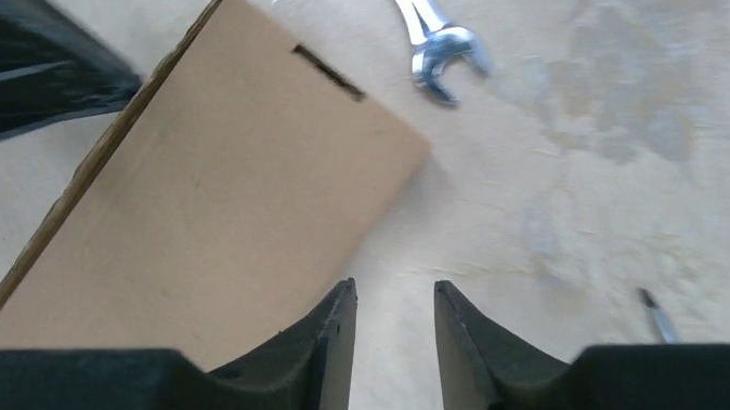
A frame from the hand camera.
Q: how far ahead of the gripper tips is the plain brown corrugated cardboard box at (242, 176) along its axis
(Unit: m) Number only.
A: 0.037
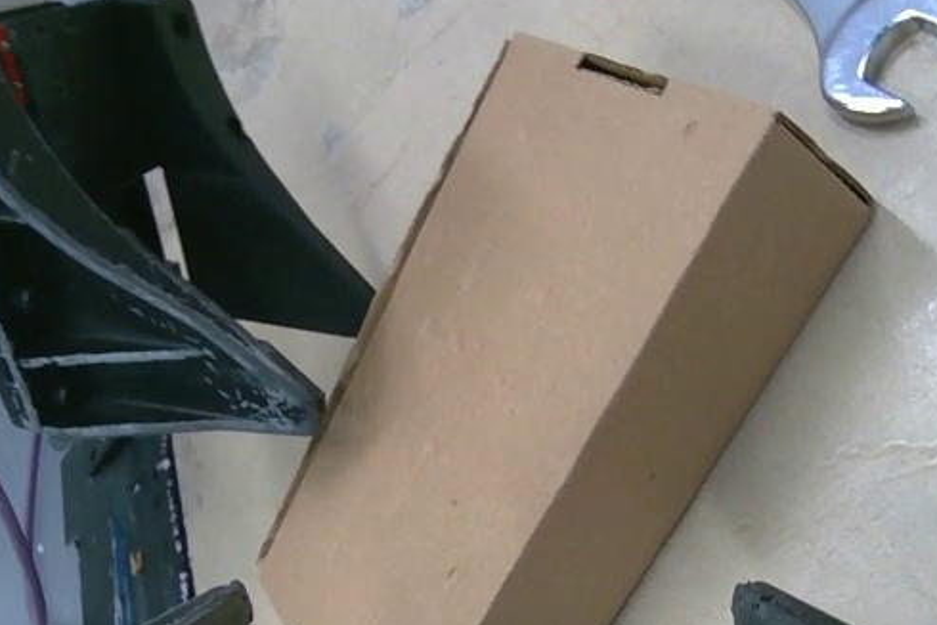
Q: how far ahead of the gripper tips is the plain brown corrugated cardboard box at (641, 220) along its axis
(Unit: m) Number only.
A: 0.075
